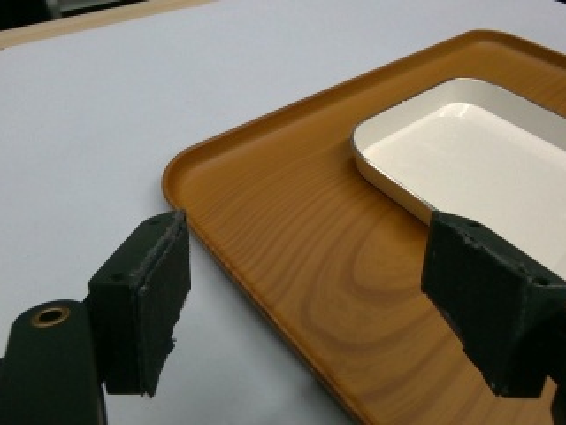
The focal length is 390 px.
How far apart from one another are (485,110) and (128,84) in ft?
0.928

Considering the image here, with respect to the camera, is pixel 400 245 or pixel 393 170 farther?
pixel 393 170

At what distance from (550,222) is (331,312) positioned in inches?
5.81

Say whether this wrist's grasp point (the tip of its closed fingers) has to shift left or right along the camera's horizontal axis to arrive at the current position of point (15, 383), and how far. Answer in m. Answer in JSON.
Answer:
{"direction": "left", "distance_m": 0.043}

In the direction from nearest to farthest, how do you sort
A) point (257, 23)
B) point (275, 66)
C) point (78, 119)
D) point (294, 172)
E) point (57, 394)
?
point (57, 394) → point (294, 172) → point (78, 119) → point (275, 66) → point (257, 23)

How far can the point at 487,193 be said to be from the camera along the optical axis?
0.239 meters

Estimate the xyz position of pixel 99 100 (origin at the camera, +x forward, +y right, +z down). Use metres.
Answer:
(0.290, -0.140, -0.086)

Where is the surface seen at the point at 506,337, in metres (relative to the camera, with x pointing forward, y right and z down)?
(0.073, 0.042, 0.024)

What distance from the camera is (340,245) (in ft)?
0.671

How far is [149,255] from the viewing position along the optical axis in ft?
0.249

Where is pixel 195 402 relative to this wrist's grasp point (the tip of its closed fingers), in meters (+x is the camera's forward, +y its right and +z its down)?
(0.036, -0.041, 0.067)

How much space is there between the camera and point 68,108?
280mm

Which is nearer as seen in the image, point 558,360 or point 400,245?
point 558,360

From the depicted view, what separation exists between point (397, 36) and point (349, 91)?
152 millimetres

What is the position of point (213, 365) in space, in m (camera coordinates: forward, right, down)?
(0.159, -0.029, 0.064)

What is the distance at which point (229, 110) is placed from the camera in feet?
0.959

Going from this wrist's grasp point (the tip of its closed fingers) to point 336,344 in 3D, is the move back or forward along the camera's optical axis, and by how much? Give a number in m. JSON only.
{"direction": "forward", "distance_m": 0.054}

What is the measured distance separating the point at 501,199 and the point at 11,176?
11.85 inches

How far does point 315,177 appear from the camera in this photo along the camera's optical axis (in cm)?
23.8

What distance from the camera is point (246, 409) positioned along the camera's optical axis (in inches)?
5.84

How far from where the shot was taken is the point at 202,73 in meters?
0.326

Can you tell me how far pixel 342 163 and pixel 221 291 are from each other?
118mm

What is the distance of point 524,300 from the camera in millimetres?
69

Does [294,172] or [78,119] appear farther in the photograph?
[78,119]

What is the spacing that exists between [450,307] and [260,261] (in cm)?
11.5

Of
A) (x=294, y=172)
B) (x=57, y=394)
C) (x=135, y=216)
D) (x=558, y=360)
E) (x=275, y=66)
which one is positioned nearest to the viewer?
(x=57, y=394)

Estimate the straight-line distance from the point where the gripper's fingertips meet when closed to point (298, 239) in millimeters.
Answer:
91
